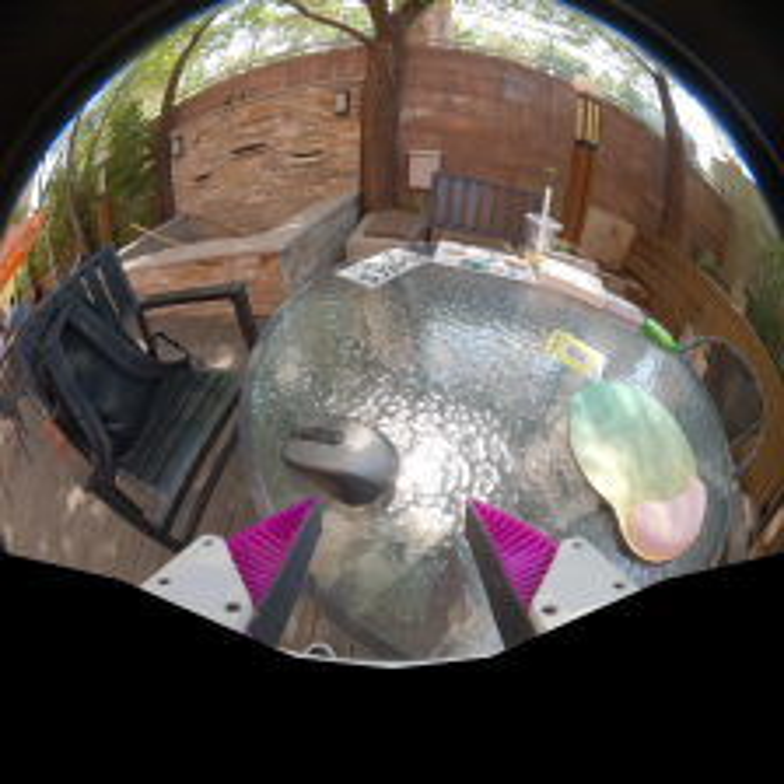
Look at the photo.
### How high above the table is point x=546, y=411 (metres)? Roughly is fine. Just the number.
0.00

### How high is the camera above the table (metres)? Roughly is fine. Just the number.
0.22

